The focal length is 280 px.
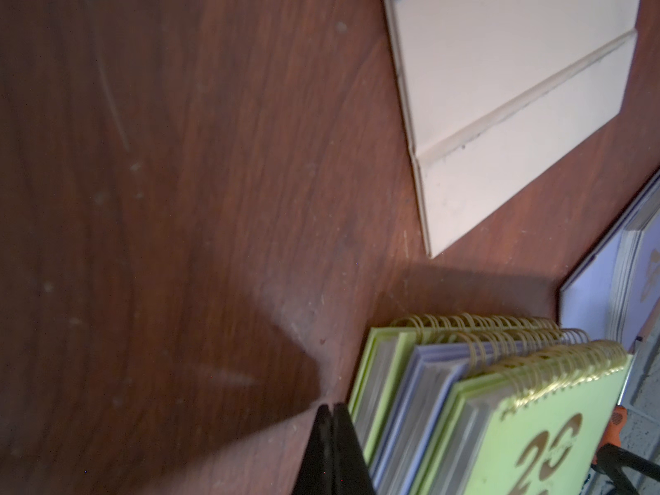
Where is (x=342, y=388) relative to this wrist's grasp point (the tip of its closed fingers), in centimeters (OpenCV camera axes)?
(0.2, -0.2, 0.8)

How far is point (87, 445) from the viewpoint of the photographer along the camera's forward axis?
66 millimetres

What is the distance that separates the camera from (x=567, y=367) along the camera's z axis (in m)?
0.107

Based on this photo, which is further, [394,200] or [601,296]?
[601,296]

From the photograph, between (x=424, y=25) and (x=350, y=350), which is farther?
(x=350, y=350)

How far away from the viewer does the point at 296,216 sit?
0.248ft

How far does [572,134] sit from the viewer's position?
132 millimetres

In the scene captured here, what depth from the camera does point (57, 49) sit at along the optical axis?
0.047 metres

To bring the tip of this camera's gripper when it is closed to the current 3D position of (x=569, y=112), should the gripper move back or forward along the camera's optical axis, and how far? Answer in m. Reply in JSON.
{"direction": "forward", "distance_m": 0.031}

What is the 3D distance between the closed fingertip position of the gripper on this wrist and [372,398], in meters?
0.013

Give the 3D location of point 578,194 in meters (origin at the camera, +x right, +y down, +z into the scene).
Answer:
(0.144, -0.029, 0.157)

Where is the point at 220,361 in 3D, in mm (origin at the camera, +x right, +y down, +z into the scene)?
(-30, 29, 76)

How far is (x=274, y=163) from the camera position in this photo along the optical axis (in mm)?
69

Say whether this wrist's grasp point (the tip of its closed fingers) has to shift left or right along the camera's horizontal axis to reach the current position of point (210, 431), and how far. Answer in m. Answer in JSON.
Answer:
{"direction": "left", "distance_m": 0.037}

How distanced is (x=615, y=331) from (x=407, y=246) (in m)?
0.277

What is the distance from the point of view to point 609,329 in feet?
0.789

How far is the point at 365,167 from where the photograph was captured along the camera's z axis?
0.269ft

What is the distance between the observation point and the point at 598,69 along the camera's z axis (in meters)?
0.127

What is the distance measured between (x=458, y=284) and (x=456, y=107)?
0.069 metres

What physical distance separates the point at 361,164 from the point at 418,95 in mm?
25

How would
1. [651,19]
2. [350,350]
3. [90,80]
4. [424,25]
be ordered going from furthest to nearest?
1. [651,19]
2. [350,350]
3. [424,25]
4. [90,80]

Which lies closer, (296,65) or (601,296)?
(296,65)

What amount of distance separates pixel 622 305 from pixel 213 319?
1.035ft

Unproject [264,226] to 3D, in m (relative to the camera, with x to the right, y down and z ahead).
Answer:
(-0.017, -0.005, 0.072)

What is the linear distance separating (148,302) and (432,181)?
8.7 centimetres

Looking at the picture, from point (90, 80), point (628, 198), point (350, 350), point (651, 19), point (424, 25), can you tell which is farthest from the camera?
point (628, 198)

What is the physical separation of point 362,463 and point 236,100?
0.085m
